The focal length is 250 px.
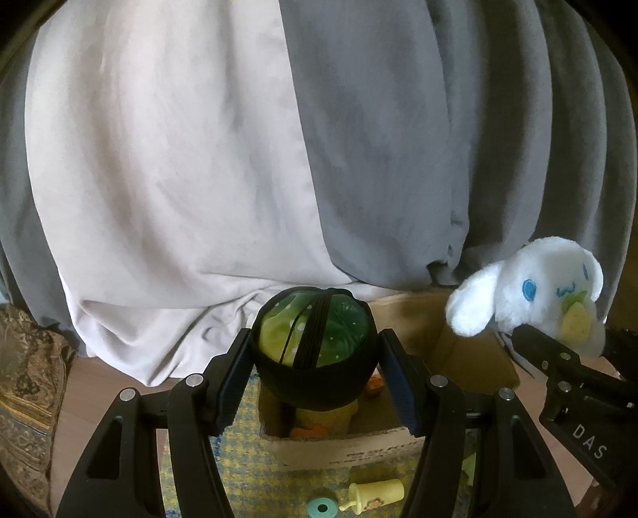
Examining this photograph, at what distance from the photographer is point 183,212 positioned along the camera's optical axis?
264mm

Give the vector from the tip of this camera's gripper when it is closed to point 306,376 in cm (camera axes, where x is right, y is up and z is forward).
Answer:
(-0.3, -0.7, -4.1)

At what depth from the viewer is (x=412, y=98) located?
0.195m

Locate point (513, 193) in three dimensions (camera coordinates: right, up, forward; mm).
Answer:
(247, 96, 220)

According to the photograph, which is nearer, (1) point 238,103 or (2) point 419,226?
(1) point 238,103

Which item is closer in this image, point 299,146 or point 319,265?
point 299,146

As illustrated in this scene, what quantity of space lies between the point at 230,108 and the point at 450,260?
372mm

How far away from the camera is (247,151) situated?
0.236m

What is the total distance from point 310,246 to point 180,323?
238 millimetres

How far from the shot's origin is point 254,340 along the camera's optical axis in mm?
103

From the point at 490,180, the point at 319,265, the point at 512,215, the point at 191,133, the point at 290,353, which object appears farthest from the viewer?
the point at 319,265

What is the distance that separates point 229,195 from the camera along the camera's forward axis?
9.73 inches

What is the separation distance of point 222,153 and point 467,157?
350mm

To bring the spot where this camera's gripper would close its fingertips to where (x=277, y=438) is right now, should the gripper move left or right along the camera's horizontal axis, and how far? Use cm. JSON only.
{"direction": "left", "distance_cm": 2.7}

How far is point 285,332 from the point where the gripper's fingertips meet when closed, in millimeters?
36

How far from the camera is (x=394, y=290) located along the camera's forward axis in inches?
16.56

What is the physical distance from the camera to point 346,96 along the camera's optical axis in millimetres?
223

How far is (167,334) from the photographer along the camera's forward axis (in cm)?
31.5

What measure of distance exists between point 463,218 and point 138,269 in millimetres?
443

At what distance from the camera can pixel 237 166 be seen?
0.232 meters

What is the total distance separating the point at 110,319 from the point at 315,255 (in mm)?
336

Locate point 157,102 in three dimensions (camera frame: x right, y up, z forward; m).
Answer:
(-0.173, 0.183, 0.178)

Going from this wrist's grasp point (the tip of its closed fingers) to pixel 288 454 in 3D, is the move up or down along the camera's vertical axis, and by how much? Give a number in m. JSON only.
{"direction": "down", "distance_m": 0.115}

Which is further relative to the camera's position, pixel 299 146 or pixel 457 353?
pixel 299 146

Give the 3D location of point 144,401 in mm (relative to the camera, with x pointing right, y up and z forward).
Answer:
(-60, -46, 61)

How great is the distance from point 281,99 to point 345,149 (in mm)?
108

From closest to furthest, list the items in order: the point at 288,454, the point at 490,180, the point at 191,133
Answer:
the point at 288,454, the point at 191,133, the point at 490,180
